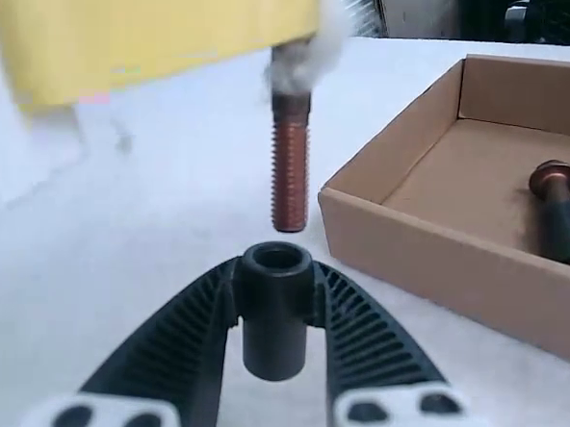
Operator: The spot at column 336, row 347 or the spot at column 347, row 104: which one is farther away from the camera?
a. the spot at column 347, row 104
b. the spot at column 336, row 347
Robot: a. the spot at column 347, row 104
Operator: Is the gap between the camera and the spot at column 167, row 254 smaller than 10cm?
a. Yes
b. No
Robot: b. No
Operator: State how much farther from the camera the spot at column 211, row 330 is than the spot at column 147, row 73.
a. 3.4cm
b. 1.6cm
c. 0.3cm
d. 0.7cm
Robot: a. 3.4cm
